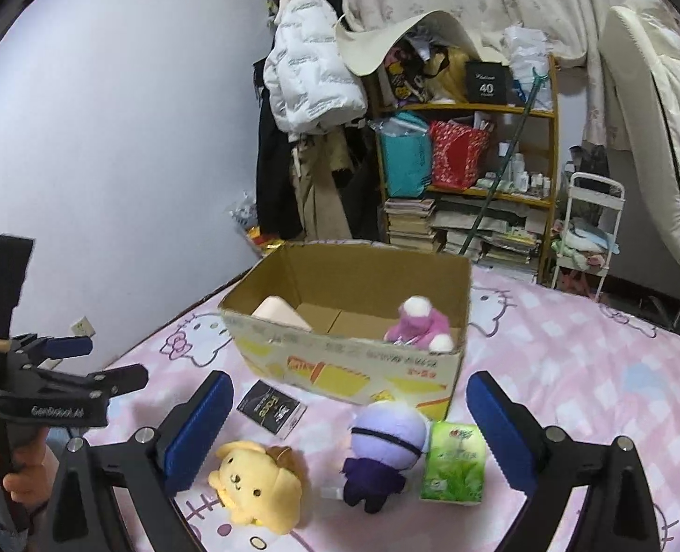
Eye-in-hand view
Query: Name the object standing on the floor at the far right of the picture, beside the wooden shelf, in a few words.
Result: white cart
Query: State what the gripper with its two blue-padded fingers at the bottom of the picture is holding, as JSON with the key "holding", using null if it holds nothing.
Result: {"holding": null}
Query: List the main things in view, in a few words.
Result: cardboard box, plush toys, green pack, black pack, shelf, cart, hanging clothes
Query: the depth at the yellow dog plush located at column 258, row 486? Tell me briefly.
Result: Looks like 0.172 meters.
Query: What distance separates the green tissue pack located at column 454, row 463 from the yellow dog plush located at column 258, row 486? Answer in a sentence.
Result: It's about 0.158 meters.
Query: How far is the black packet located at column 272, row 407 to the white cart located at column 585, row 234? Tell me briefly.
Result: About 0.999 meters, straight-line.
Query: Along the viewing direction, how far away is the white cart located at column 585, row 234? Answer in a sentence.
Result: It's about 0.679 meters away.
